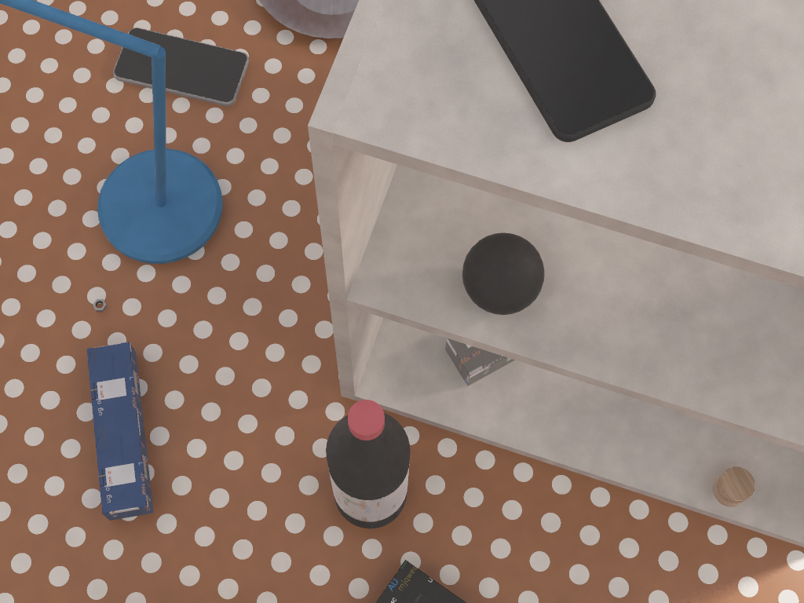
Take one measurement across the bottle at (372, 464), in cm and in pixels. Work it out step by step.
Actual size ≈ 7.3 cm
Endpoints: (327, 464), (409, 464)
Apparent size = 409 - 327 = 82 px
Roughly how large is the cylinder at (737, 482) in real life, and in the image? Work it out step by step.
Actual size ≈ 4.2 cm
Endpoints: (717, 500), (749, 473)
Apparent size = sqrt((749 - 717)^2 + (500 - 473)^2) = 42 px
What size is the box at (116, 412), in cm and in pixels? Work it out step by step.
Actual size ≈ 18.2 cm
Endpoints: (109, 344), (128, 517)
Apparent size = sqrt((128 - 109)^2 + (517 - 344)^2) = 174 px
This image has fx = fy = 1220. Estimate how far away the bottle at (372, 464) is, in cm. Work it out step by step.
Distance = focal length * actual size / apparent size = 1220 * 7.3 / 82 = 108.6 cm
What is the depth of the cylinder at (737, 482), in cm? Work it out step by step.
Distance = focal length * actual size / apparent size = 1220 * 4.2 / 42 = 122.0 cm
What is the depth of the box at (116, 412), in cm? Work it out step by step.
Distance = focal length * actual size / apparent size = 1220 * 18.2 / 174 = 127.6 cm
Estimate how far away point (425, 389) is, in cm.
130.0
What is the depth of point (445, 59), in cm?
76.8
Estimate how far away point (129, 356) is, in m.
1.286
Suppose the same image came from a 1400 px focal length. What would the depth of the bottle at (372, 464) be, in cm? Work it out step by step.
Distance = focal length * actual size / apparent size = 1400 * 7.3 / 82 = 124.6 cm
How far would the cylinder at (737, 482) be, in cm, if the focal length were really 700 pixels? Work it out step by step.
Distance = focal length * actual size / apparent size = 700 * 4.2 / 42 = 70.0 cm
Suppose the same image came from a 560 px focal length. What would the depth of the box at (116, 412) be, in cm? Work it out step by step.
Distance = focal length * actual size / apparent size = 560 * 18.2 / 174 = 58.6 cm
